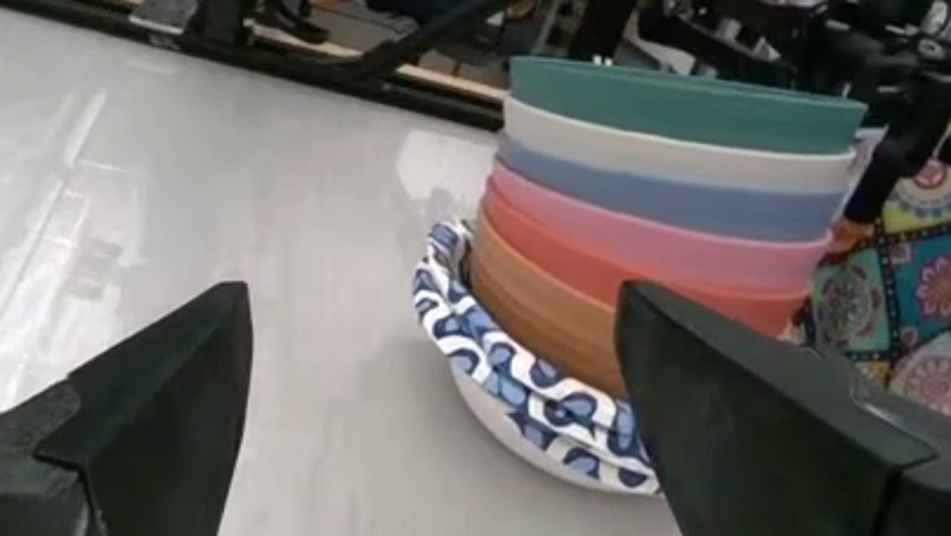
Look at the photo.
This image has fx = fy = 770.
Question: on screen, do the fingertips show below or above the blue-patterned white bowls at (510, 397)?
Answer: In the frame, the fingertips are above the blue-patterned white bowls at (510, 397).

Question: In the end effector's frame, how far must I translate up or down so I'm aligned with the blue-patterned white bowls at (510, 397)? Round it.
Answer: It's 0.13 metres down in the gripper's frame.

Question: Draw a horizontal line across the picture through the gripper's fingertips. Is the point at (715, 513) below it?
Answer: Yes.

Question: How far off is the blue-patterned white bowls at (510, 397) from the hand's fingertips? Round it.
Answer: 0.22 metres in a straight line.

